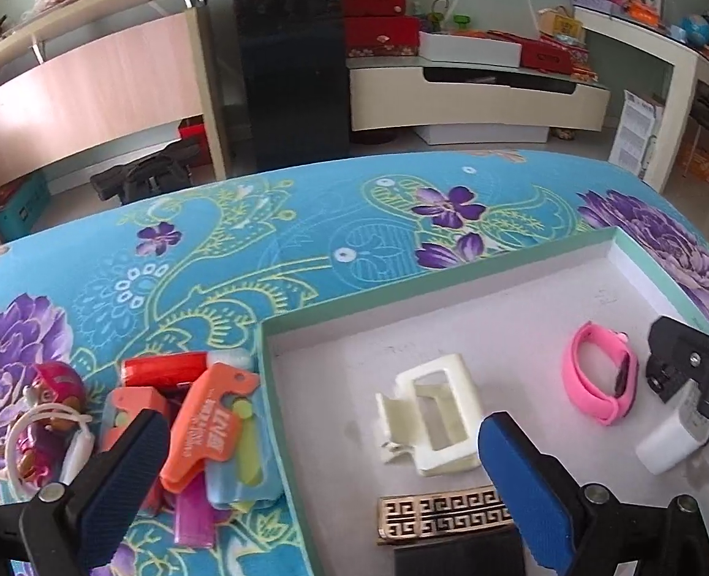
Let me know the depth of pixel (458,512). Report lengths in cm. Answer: 13.3 centimetres.
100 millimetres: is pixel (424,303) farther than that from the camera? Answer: Yes.
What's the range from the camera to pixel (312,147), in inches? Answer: 47.5 inches.
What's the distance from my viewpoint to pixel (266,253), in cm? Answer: 27.0 centimetres.
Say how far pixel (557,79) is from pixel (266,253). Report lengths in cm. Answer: 164.1 centimetres.
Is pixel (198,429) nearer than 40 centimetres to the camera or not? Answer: Yes.
